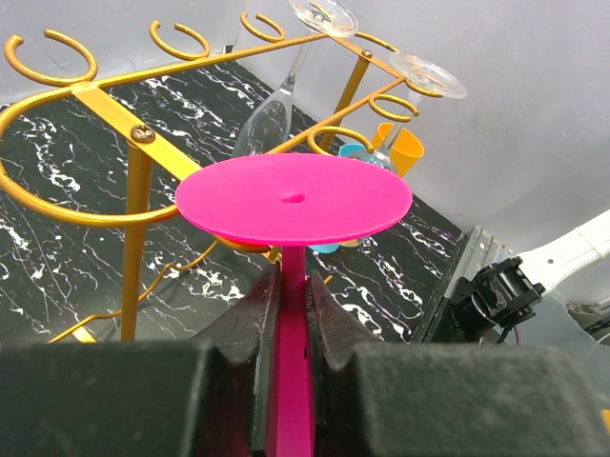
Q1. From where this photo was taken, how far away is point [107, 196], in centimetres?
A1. roughly 52.6cm

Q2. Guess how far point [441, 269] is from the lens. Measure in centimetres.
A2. roughly 70.0cm

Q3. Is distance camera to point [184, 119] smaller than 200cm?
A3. yes

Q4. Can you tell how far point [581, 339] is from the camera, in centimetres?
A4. roughly 72.5cm

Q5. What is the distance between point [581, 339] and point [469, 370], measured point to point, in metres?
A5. roughly 0.902m

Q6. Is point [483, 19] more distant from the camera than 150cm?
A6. no

